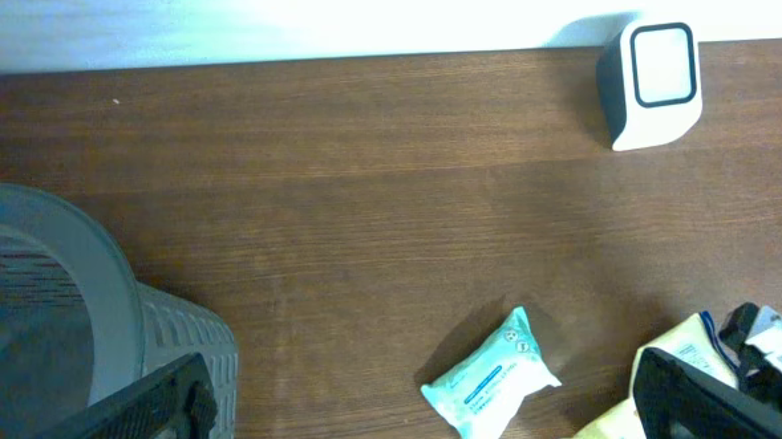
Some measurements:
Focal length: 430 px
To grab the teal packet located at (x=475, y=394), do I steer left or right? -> right
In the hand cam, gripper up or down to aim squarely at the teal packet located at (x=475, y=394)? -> down
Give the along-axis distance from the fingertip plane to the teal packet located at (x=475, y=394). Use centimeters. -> about 23.0 centimeters
